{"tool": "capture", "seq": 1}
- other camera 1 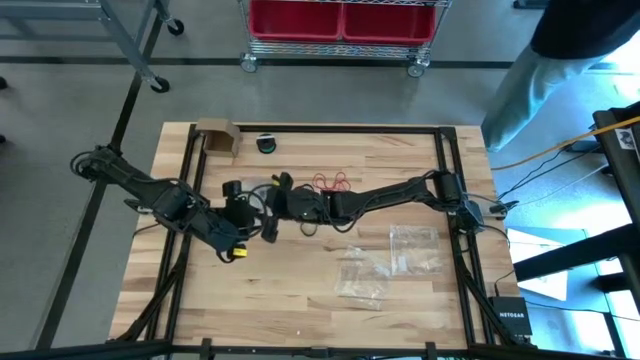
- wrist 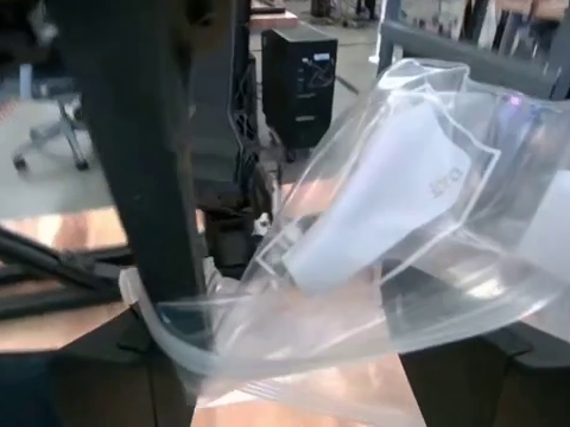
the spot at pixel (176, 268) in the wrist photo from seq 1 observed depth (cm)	7.5
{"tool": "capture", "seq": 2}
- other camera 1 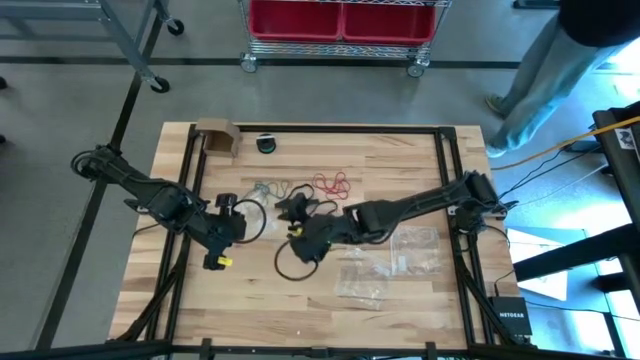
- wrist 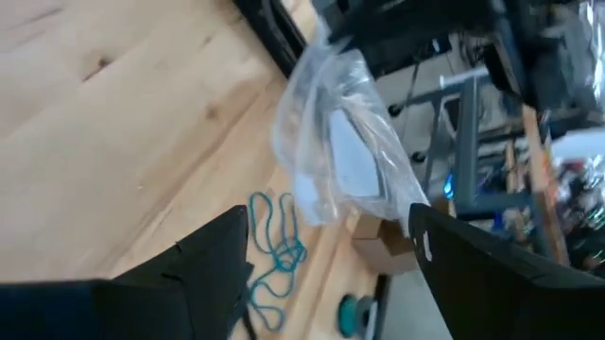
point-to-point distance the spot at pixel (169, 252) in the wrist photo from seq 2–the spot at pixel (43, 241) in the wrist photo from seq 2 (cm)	23.2
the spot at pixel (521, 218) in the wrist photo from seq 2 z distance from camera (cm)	250.0
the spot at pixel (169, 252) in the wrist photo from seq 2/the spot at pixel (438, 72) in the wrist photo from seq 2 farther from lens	spot at pixel (438, 72) in the wrist photo from seq 2
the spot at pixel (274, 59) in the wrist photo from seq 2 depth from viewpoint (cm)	46.3
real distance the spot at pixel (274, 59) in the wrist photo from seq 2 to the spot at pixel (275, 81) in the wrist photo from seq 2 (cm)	3.5
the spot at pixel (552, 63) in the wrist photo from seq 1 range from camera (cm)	124.0
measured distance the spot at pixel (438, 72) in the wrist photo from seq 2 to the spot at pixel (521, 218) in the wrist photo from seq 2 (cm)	199.0
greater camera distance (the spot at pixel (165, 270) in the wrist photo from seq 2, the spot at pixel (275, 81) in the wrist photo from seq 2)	spot at pixel (275, 81) in the wrist photo from seq 2
